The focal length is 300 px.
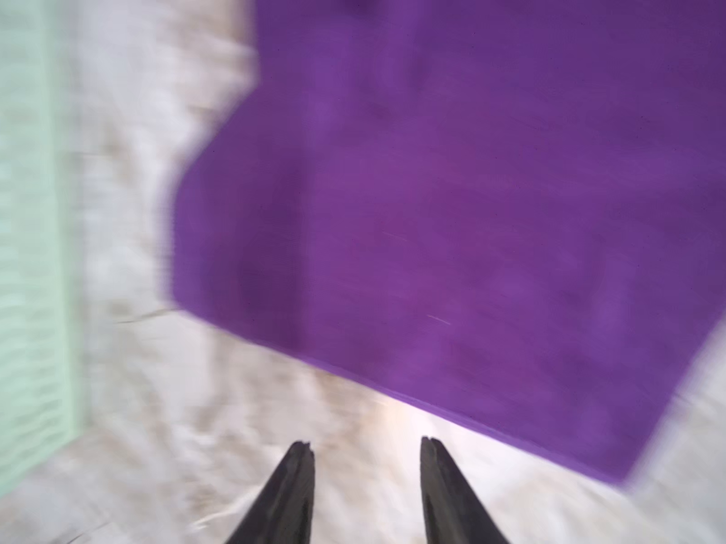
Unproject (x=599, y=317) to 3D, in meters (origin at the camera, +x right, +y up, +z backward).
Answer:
(0.110, -0.020, -0.139)

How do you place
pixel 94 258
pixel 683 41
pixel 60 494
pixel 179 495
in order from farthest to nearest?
pixel 60 494, pixel 179 495, pixel 94 258, pixel 683 41

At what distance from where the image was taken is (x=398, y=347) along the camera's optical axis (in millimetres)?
168

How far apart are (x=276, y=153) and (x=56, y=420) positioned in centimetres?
26.1

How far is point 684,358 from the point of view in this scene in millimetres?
133

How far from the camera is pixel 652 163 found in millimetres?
122

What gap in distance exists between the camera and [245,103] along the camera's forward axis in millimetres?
164

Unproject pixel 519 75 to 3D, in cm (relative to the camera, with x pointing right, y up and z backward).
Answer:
(6.6, 7.7, -12.8)

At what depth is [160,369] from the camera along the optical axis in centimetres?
22.0

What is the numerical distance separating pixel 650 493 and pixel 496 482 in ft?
0.241

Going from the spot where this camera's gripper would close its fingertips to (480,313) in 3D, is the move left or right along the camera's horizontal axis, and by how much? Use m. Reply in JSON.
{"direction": "right", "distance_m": 0.057}

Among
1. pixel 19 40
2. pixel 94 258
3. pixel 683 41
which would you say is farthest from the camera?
pixel 94 258

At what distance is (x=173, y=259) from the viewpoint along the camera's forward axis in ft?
0.647

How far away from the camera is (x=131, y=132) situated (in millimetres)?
186

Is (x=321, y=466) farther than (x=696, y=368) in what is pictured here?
Yes

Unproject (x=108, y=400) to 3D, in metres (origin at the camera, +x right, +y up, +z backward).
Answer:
(-0.201, -0.095, -0.242)

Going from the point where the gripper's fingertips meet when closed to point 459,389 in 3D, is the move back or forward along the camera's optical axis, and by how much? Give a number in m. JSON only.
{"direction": "forward", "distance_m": 0.070}

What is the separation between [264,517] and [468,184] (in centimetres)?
13.6

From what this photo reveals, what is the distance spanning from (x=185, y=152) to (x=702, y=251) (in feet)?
0.840

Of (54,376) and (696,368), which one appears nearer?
(696,368)

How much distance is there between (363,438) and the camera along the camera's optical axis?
7.32 inches

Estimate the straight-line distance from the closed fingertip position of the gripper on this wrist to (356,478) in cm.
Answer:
12.3

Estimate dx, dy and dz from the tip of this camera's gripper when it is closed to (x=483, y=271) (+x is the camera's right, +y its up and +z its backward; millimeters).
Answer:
(57, 53, -54)

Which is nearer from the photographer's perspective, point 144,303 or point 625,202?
point 625,202

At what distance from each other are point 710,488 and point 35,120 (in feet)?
1.320

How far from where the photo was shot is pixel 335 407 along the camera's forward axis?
0.614ft

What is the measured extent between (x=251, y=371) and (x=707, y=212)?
0.789 feet
